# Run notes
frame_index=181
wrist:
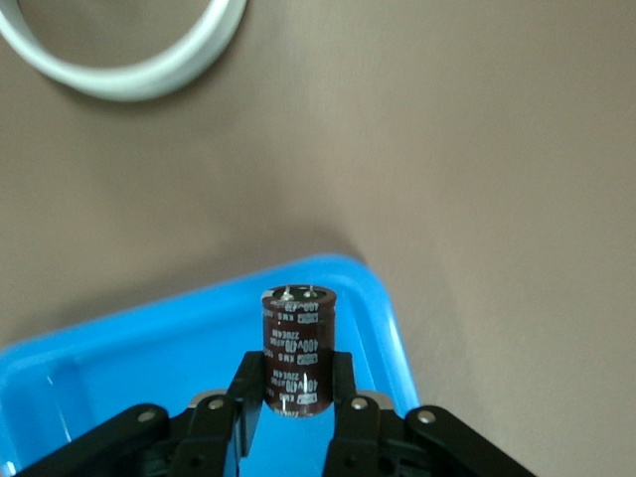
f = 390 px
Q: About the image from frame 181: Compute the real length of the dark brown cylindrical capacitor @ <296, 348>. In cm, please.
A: 5.1 cm.
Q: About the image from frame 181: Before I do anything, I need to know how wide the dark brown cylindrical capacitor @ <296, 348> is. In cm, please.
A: 2.8 cm.
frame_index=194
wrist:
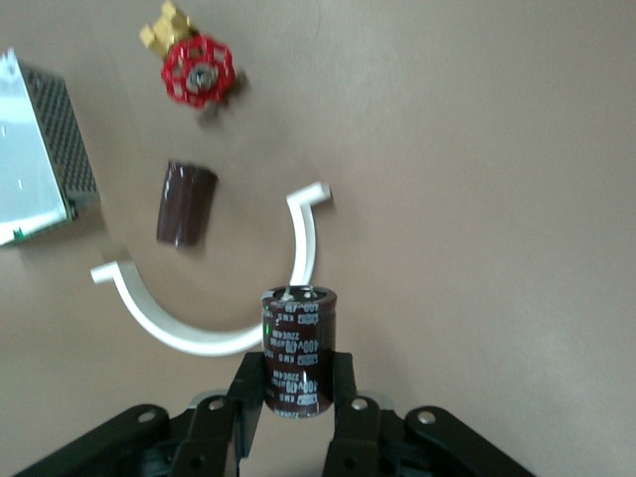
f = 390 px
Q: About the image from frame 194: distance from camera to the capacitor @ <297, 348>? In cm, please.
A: 14.6 cm.
